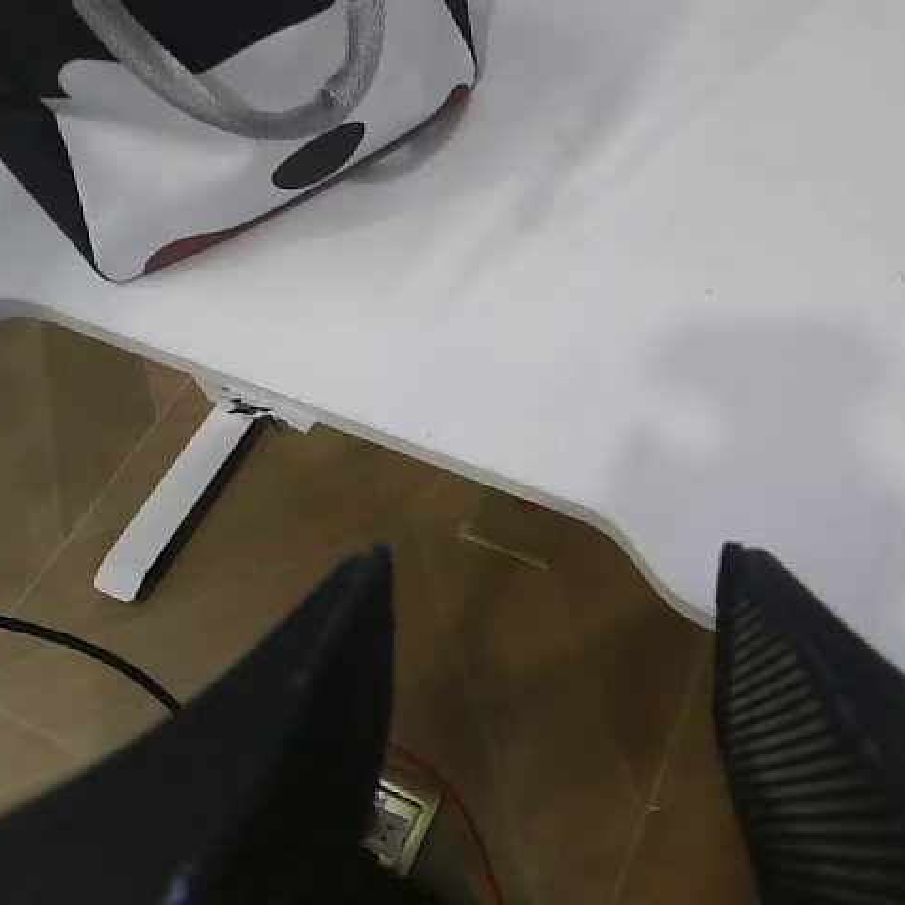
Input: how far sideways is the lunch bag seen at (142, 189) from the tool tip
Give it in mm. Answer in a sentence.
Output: Relative to the jaws, the side-to-side position of the lunch bag seen at (142, 189) is 184 millimetres left.
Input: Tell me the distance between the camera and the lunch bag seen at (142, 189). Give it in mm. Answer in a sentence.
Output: From the lens, the lunch bag seen at (142, 189) is about 435 millimetres away.
